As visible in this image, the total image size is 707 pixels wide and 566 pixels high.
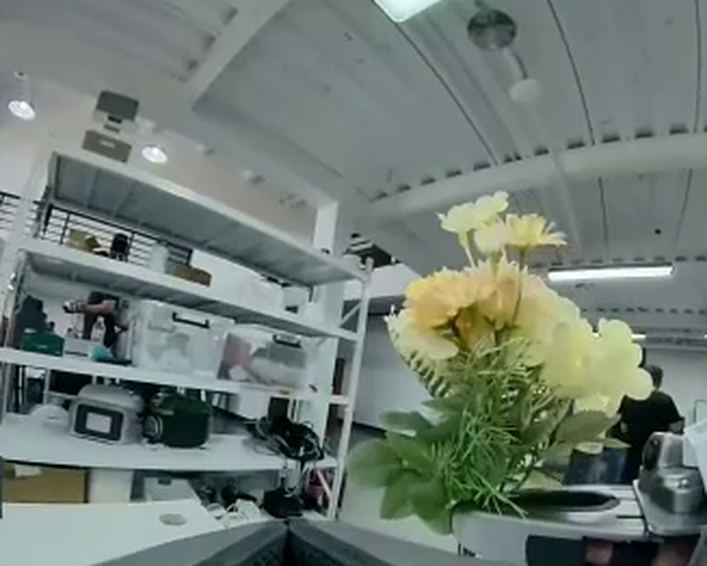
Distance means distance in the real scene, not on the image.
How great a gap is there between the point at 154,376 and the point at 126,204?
0.93m

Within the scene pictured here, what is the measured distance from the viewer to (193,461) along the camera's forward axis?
3.850 ft

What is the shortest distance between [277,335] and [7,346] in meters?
1.18

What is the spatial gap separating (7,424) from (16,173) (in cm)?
646.5

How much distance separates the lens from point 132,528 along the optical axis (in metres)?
0.38

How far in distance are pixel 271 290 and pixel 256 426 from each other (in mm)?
907

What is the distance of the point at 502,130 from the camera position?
218.6 centimetres

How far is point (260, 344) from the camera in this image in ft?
4.88

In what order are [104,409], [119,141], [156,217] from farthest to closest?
[156,217]
[119,141]
[104,409]

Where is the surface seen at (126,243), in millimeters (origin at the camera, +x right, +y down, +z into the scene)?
(-1115, -256, 1421)

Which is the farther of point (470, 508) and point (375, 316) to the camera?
point (375, 316)

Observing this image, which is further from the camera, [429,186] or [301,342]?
[429,186]

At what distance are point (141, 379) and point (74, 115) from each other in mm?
6090

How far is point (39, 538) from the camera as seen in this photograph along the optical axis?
0.25m

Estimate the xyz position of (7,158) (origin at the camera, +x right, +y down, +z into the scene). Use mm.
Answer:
(-6105, -2838, 4059)

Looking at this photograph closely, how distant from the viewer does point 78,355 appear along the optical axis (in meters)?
1.08

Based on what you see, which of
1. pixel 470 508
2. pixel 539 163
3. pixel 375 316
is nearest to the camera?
pixel 470 508

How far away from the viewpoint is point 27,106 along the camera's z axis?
3.69m

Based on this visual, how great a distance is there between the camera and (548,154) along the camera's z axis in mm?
2282

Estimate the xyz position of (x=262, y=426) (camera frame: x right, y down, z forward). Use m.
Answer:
(-0.556, 0.900, 1.857)

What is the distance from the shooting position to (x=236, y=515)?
4.463 ft

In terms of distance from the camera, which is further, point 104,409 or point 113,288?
point 113,288

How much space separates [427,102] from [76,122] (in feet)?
19.65
